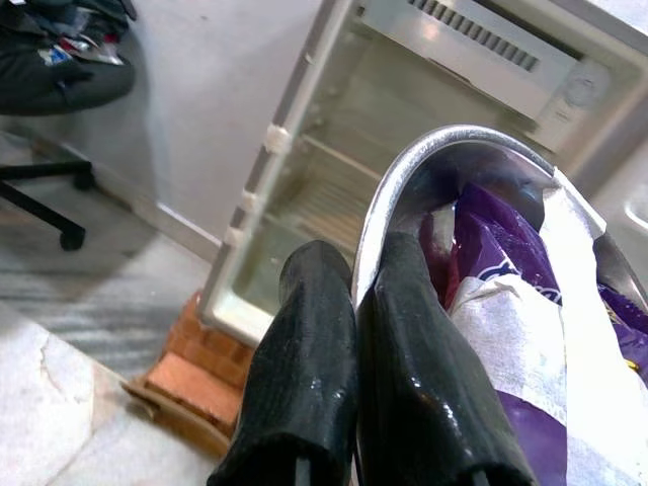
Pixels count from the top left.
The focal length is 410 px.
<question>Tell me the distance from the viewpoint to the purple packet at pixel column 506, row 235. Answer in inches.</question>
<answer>I'd say 4.8 inches.</answer>
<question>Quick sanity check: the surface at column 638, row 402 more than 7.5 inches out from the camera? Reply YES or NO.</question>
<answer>NO</answer>
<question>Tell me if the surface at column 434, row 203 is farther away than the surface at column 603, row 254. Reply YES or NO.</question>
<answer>NO</answer>
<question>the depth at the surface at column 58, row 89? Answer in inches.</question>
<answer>The camera is 33.8 inches from the surface at column 58, row 89.</answer>
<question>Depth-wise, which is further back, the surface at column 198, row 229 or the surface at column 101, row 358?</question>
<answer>The surface at column 198, row 229 is the farther one.</answer>
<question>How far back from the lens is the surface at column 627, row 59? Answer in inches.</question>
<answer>20.3 inches, roughly.</answer>
